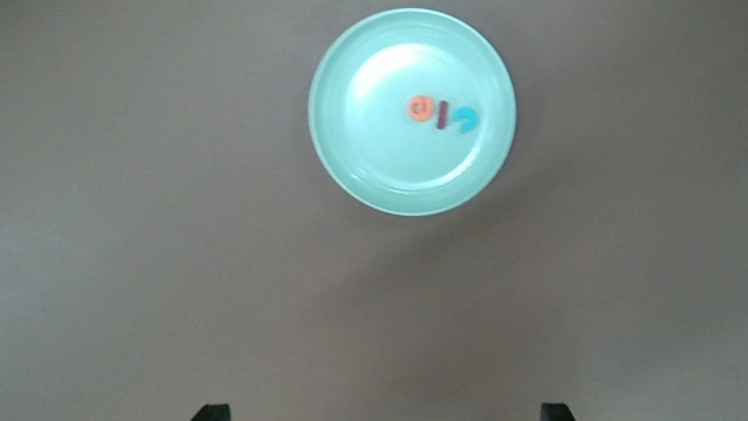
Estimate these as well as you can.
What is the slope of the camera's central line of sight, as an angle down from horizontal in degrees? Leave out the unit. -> 74
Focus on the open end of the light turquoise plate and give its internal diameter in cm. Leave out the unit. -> 18.7
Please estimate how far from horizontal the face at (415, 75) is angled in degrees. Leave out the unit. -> 1
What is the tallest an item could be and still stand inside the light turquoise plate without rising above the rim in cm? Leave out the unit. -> 1.8
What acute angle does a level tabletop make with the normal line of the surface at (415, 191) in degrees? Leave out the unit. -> 70
